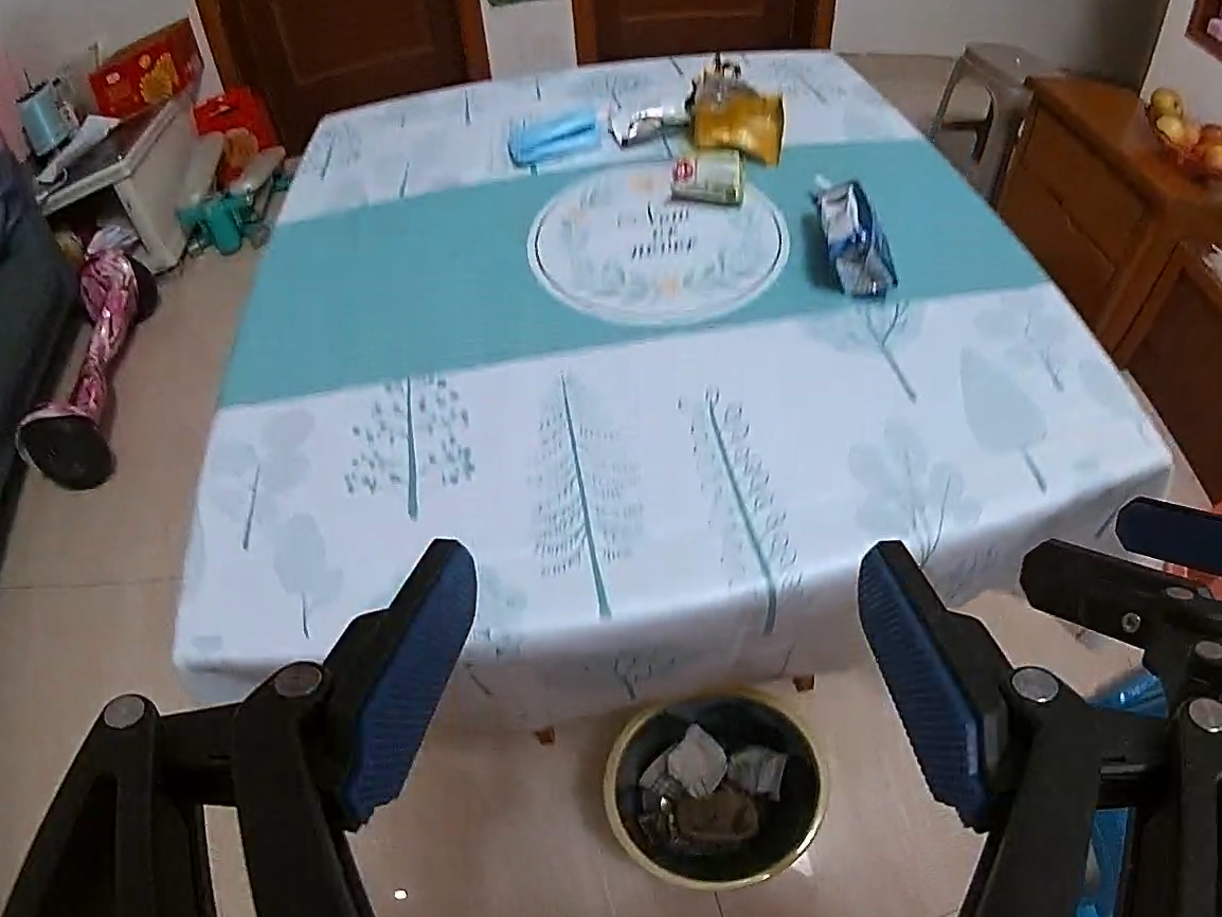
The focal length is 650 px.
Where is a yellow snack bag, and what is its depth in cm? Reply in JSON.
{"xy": [739, 121], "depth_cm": 54.2}
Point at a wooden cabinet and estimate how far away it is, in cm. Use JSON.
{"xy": [1118, 209], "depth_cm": 105.2}
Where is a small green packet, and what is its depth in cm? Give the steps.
Location: (711, 179)
Edge pixels: (671, 174), (745, 182)
Span in pixels = sqrt((745 - 671)^2 + (182 - 174)^2) = 74 px
True span: about 6.3 cm
Depth = focal length * true span / span in pixels = 650 * 6.3 / 74 = 55.3 cm
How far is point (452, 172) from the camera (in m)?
0.57
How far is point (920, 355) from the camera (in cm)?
41.2
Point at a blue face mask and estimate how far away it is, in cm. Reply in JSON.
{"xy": [554, 137], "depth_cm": 56.5}
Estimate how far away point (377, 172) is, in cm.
57.7
